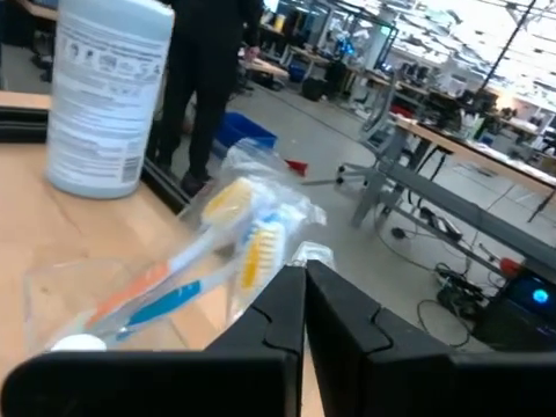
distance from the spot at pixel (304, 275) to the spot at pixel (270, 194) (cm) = 8
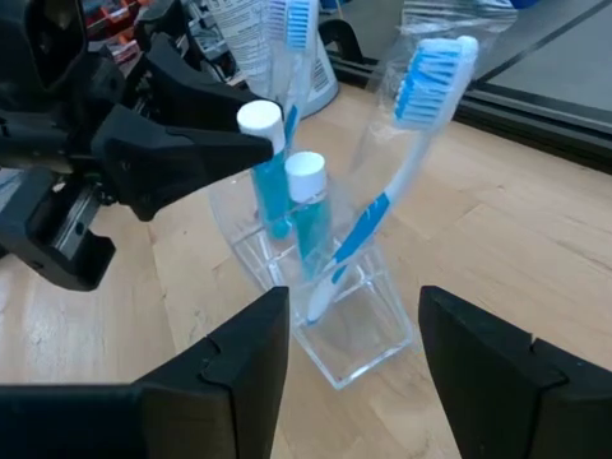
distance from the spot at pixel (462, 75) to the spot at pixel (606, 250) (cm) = 17
